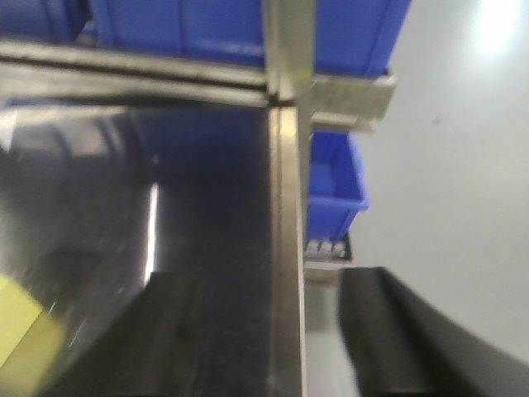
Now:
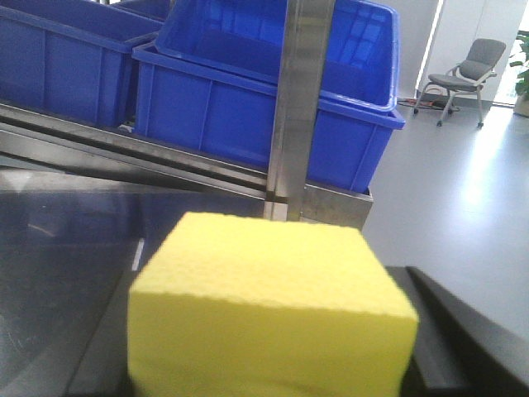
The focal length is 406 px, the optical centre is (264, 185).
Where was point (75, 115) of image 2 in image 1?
[24, 28]
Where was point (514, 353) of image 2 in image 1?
on the gripper
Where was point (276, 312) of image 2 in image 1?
out of view
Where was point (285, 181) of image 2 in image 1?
[288, 78]
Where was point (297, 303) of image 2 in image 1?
out of view
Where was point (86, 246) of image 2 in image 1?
[74, 206]
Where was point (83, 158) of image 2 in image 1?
[49, 83]
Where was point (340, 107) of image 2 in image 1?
out of view
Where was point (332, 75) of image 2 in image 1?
out of view
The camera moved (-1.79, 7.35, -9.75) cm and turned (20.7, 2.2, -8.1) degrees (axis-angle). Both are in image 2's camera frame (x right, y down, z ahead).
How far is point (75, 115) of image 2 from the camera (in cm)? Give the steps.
Same point in image 1: (24, 28)
Lens distortion: small
Without the rotation = (24, 28) rotated by (-20.7, -2.2, 8.1) degrees = (36, 149)
Parallax in x = 36 − 75 = -39 px
Pixels from centre = 36 − 264 = -228 px
Depth = (focal length × move right − pixels from centre × move ahead) / parallax = (406 × (-1.79) − (-228) × (-9.75)) / (-39) = (-726.74 − 2223) / (-39) = -2949.74 / (-39) = 75.6 cm
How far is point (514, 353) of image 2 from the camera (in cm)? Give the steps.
Same point in image 1: it moves with the camera, so can't triangulate
Depth ≈ 7.3 cm
